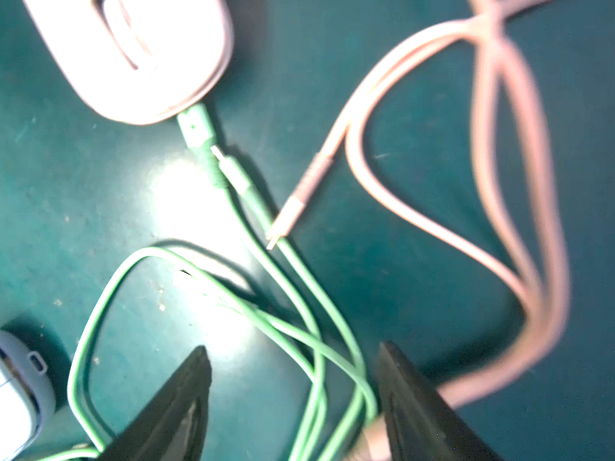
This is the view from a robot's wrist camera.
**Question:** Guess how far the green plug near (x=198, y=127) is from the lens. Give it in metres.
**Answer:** 0.095m

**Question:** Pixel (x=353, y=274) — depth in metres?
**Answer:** 0.110m

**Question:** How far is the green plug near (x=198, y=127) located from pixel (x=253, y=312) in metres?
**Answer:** 0.073m

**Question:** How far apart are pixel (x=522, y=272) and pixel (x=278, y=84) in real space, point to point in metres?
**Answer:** 0.115m

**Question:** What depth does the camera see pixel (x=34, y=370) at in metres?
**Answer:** 0.120m

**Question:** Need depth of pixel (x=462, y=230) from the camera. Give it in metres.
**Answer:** 0.104m

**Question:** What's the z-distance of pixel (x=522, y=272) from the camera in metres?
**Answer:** 0.105m

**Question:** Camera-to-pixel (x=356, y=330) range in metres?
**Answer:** 0.114m

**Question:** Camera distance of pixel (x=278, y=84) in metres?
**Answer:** 0.098m

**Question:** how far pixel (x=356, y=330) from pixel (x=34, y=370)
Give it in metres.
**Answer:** 0.156m

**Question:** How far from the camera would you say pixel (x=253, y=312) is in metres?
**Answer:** 0.111m

